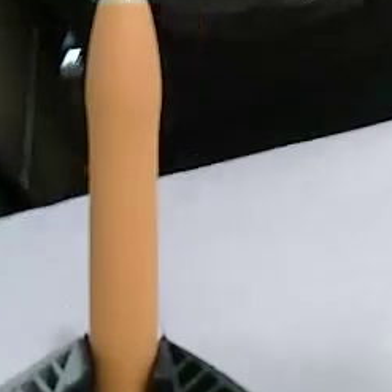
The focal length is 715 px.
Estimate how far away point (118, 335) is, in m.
0.128
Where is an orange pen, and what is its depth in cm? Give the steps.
Pixel: (124, 151)
Opposite edges: (89, 286), (157, 287)
Size in the image = sqrt((157 - 89)^2 + (287 - 286)^2) = 68 px
Real size: about 1.2 cm
Depth = focal length * real size / size in the image = 715 * 1.2 / 68 = 12.6 cm
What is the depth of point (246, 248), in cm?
52.5
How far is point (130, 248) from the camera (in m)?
0.126
